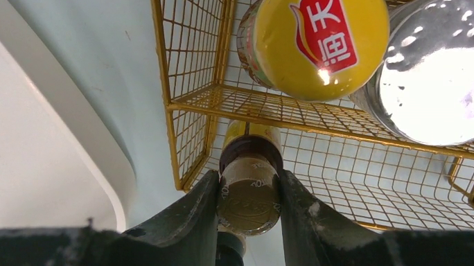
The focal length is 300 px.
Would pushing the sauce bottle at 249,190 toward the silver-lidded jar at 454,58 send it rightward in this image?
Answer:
Yes
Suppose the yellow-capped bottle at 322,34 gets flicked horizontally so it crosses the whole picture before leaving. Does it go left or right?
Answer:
Left
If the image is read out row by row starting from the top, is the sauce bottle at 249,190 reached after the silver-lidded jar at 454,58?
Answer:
Yes
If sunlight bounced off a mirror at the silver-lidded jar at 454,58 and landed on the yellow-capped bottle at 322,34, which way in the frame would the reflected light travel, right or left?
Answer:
Left
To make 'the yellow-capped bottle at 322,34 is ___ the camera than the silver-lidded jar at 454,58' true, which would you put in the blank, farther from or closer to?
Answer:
Closer to
